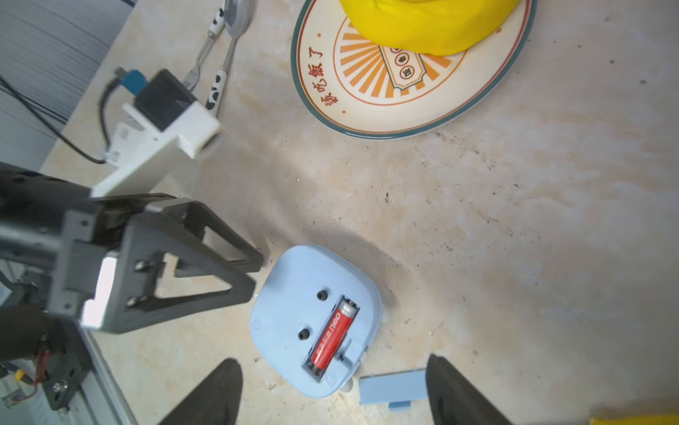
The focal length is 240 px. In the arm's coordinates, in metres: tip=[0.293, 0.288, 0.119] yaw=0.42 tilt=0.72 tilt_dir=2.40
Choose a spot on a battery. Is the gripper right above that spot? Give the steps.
Battery: at (334, 337)
Spot straight below the gripper: (370, 326)
Error right in the image ≈ -0.026 m
Error up in the image ≈ -0.008 m
Image right, in the arm's axes = (cos(yaw), sin(yaw)) = (cos(0.42), sin(0.42)) = (0.913, 0.408)
Image up, in the arm's axes = (-sin(yaw), cos(yaw)) = (-0.408, 0.913)
Move = error right × image right + error up × image up = -0.026 × (0.913, 0.408) + (-0.008) × (-0.408, 0.913) = (-0.020, -0.018) m
Goal = tip + move = (0.293, 0.288) + (-0.020, -0.018) = (0.273, 0.270) m
Length of the move = √((-0.020)² + (-0.018)²) = 0.027 m
Lined up (within 0.02 m)? 0.027 ≥ 0.02, so no
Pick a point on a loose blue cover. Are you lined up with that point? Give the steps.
Loose blue cover: at (394, 389)
Spot straight below the gripper: (370, 326)
Error right in the image ≈ 0.010 m
Error up in the image ≈ -0.048 m
Image right, in the arm's axes = (cos(yaw), sin(yaw)) = (cos(0.42), sin(0.42)) = (0.913, 0.408)
Image up, in the arm's axes = (-sin(yaw), cos(yaw)) = (-0.408, 0.913)
Move = error right × image right + error up × image up = 0.010 × (0.913, 0.408) + (-0.048) × (-0.408, 0.913) = (0.029, -0.040) m
Goal = tip + move = (0.293, 0.288) + (0.029, -0.040) = (0.322, 0.248) m
Length of the move = √(0.029² + (-0.040)²) = 0.049 m
Lined up (within 0.02 m)? 0.049 ≥ 0.02, so no
